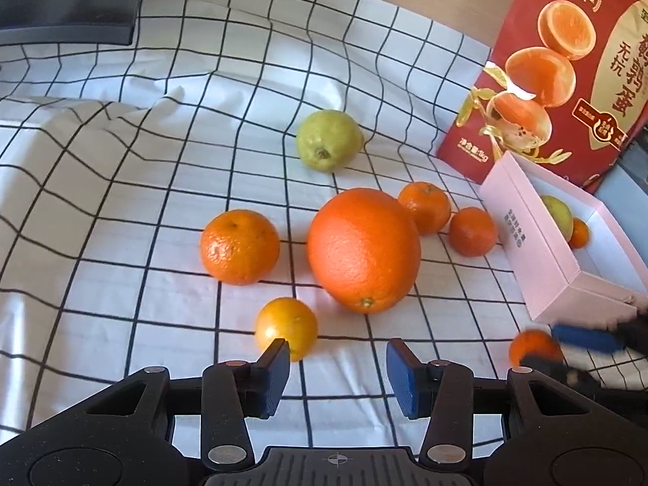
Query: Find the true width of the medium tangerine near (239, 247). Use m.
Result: 0.047 m, roughly.
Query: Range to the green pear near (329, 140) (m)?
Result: Somewhere near 0.304 m.
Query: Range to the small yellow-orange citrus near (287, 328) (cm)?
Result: The small yellow-orange citrus near (287, 328) sits about 18.5 cm away.
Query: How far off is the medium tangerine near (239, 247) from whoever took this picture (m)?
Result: Close to 0.203 m.
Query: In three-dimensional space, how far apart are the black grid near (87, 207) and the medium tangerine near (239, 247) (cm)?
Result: That's roughly 12.6 cm.
